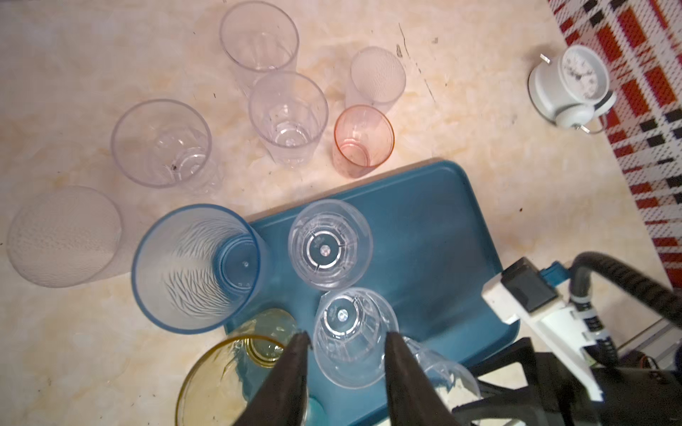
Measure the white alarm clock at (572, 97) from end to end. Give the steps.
True span: about 12.9 cm
Edge pixels: (560, 54), (582, 129)
Span in the image = sqrt((582 - 560)^2 + (129 - 54)^2) = 78 px
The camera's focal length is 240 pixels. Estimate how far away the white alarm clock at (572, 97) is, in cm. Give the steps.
Distance from the camera = focal length * true span / span in the image = 240 * 12.9 / 78 = 39.7 cm
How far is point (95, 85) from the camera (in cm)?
30.5
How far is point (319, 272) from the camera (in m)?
0.316
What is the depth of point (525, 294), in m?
0.196
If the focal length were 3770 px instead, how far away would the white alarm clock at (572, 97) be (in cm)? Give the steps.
Distance from the camera = focal length * true span / span in the image = 3770 * 12.9 / 78 = 623.5 cm
